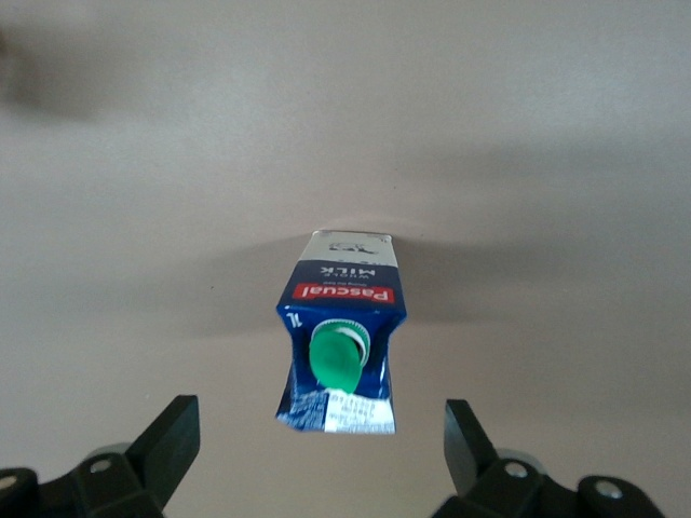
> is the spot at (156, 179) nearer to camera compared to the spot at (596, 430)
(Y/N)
Y
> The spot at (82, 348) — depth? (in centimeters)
44.9 centimetres
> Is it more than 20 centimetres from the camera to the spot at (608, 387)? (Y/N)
Y
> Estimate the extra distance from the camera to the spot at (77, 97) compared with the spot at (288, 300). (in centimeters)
14.2 centimetres
